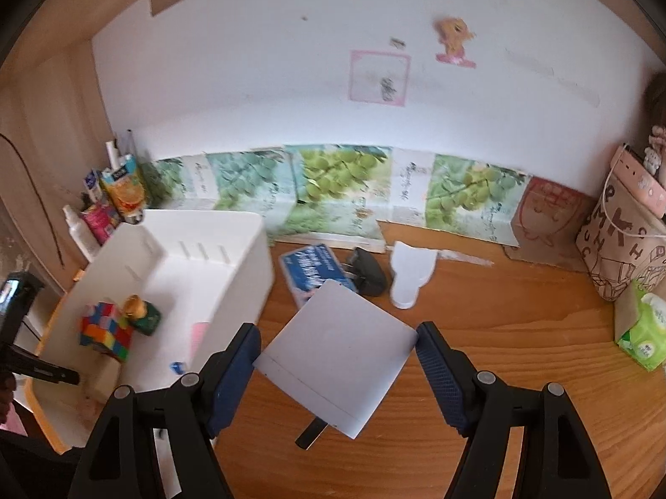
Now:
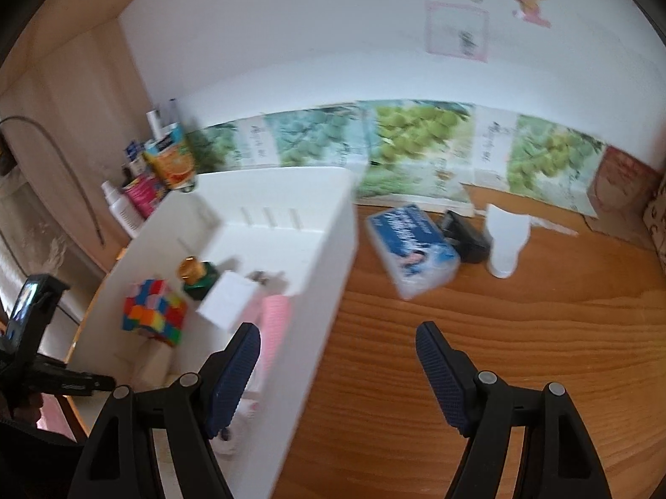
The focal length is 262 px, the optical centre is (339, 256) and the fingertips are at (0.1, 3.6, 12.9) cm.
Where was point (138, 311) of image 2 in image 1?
[93, 330]
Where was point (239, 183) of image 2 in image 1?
[177, 220]
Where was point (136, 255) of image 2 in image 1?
[91, 278]
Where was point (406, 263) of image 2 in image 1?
[307, 296]
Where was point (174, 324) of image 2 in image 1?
[122, 343]
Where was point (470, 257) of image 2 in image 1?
[367, 291]
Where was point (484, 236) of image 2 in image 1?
[388, 270]
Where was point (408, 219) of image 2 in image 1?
[315, 257]
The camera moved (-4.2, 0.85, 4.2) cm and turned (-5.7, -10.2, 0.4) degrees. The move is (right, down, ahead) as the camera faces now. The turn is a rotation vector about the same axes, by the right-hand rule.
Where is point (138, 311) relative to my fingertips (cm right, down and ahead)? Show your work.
Match in image 1: (93, 330)
Lens distortion: too large to triangulate
Estimated depth ~ 20.1 cm
Right of the camera ~ -20.1 cm
Down from the camera ~ 5.5 cm
Offset = (right, down, depth) - fingertips = (-20.1, 5.5, 20.1) - (0.1, 3.6, 12.9) = (-20.2, 1.9, 7.2) cm
If I closed now, would that point be between the fingertips? no
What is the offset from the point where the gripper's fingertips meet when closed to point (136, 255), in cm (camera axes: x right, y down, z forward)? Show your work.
Match in image 1: (91, 278)
Lens distortion: too large to triangulate
Estimated depth ~ 23.6 cm
Right of the camera ~ -23.5 cm
Down from the camera ~ -0.1 cm
Offset = (right, down, depth) - fingertips = (-23.5, -0.1, 23.6) - (0.1, 3.6, 12.9) = (-23.6, -3.7, 10.7) cm
If I closed now, would that point be between the fingertips? no
